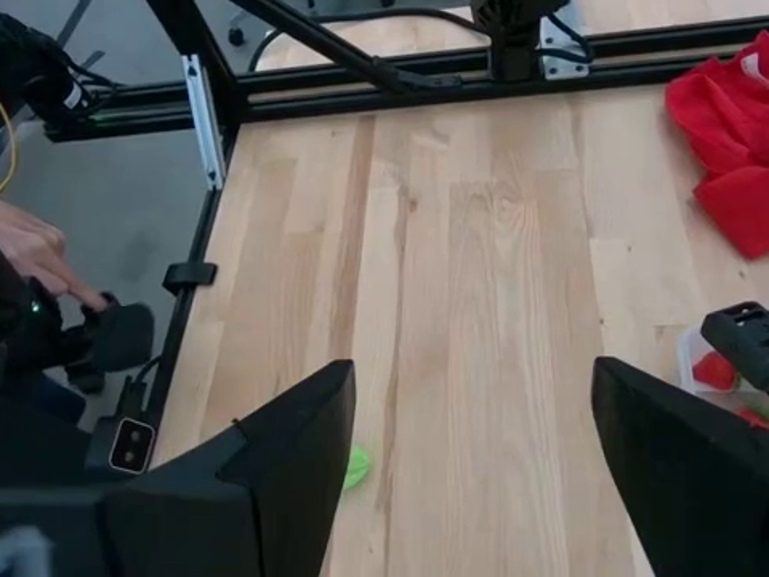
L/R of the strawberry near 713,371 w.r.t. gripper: right
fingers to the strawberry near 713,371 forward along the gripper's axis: 27.7 centimetres
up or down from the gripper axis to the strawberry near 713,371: down
